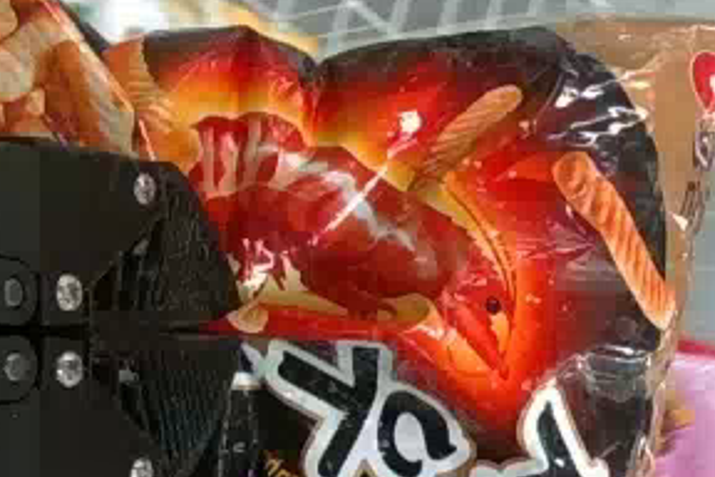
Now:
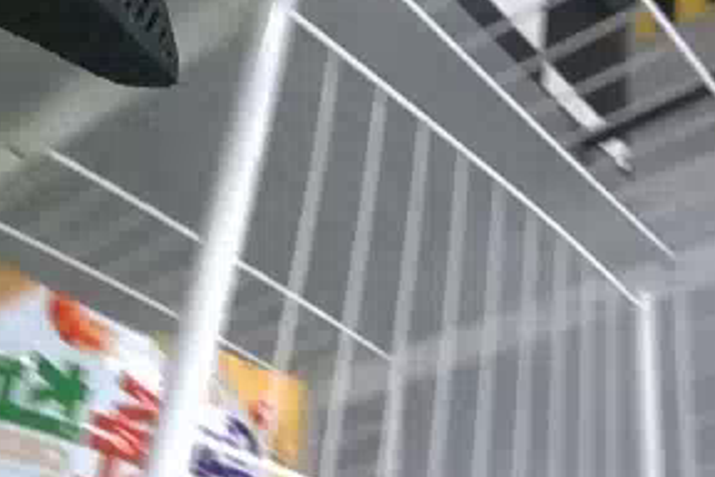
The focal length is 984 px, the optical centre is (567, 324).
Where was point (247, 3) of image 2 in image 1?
out of view
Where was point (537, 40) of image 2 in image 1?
out of view
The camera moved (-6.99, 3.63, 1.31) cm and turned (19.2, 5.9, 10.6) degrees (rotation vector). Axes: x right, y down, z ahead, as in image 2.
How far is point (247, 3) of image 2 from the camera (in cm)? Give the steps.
In image 1: out of view, so can't triangulate
Estimated depth ~ 35.0 cm
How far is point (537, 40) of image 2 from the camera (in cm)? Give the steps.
In image 1: out of view, so can't triangulate
Estimated depth ~ 260.4 cm
